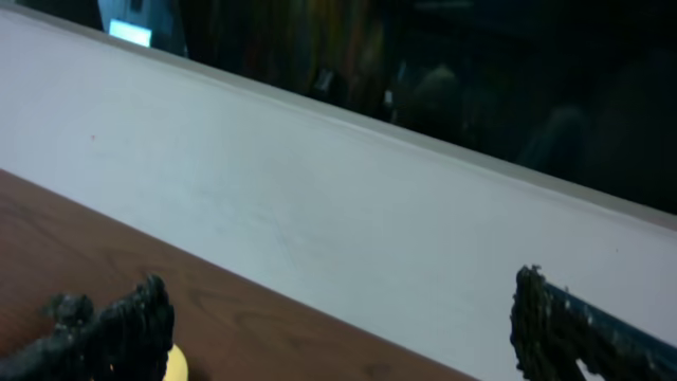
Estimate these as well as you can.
* **viewer distance to the spot at 523,57:** 18.9 inches
* **farthest of the spot at 184,333 and the spot at 174,59:** The spot at 174,59
* **sensor-to-spot at 543,250 distance:** 20.6 inches
